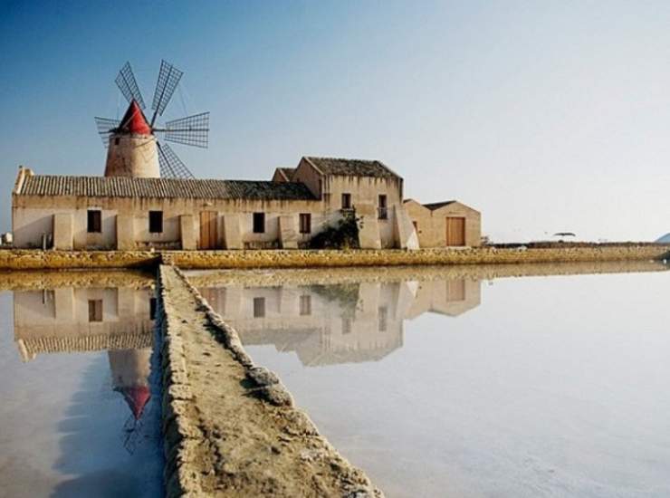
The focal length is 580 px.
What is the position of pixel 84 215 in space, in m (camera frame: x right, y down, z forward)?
(-7.39, -0.98, 17.02)

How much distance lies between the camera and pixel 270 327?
6.85 metres

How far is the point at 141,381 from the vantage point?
4.32 m

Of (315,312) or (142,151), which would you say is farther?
(142,151)

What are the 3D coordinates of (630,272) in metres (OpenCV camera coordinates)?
(9.66, 0.75, 18.83)

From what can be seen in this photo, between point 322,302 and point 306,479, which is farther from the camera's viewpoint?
point 322,302

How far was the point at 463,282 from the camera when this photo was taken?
43.5 ft

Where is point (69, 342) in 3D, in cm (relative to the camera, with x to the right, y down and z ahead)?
(-273, 96, 592)

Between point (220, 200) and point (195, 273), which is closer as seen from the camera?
point (195, 273)

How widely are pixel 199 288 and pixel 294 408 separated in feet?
26.4

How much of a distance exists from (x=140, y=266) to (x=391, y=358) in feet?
38.3

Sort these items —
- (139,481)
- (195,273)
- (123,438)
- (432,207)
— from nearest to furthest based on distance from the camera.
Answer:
(139,481) → (123,438) → (195,273) → (432,207)

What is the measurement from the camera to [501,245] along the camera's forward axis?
87.8ft

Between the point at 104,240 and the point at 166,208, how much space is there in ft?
6.71

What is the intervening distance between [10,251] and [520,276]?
13323 millimetres

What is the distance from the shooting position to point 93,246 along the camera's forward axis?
17047 mm

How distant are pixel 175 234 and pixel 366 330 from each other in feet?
41.5

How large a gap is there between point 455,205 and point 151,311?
17165 millimetres

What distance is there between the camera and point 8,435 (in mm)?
3174

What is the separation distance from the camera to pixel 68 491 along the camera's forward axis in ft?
8.18

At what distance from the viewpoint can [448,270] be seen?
58.0ft

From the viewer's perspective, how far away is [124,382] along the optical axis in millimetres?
4328

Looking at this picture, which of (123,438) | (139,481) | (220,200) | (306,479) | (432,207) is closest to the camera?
(306,479)
